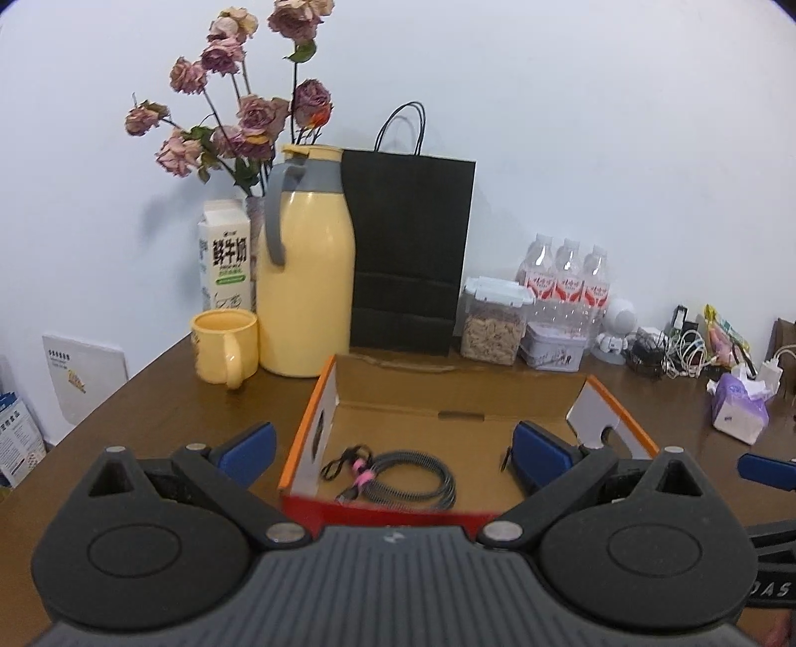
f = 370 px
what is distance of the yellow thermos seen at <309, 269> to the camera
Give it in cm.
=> I'd say 45.3 cm.
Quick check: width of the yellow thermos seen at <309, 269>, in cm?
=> Something like 13.2 cm.
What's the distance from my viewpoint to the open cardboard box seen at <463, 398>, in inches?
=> Around 17.2 in.
